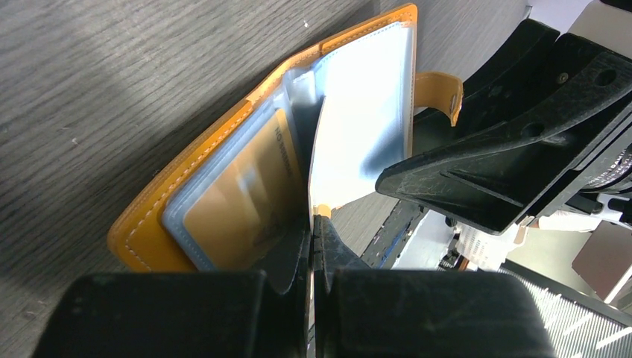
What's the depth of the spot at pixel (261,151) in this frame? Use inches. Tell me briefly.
The depth of the spot at pixel (261,151) is 4.5 in.

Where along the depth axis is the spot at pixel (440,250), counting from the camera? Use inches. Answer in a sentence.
In camera coordinates, the spot at pixel (440,250) has a depth of 28.5 in.

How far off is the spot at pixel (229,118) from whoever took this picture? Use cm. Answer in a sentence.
The spot at pixel (229,118) appears at a camera distance of 10.3 cm.

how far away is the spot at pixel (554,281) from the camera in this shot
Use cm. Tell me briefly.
The depth of the spot at pixel (554,281) is 338.1 cm.

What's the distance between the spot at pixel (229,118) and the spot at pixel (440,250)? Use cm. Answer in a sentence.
The distance from the spot at pixel (229,118) to the spot at pixel (440,250) is 71.4 cm.

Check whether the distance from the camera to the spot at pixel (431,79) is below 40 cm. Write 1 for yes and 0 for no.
1

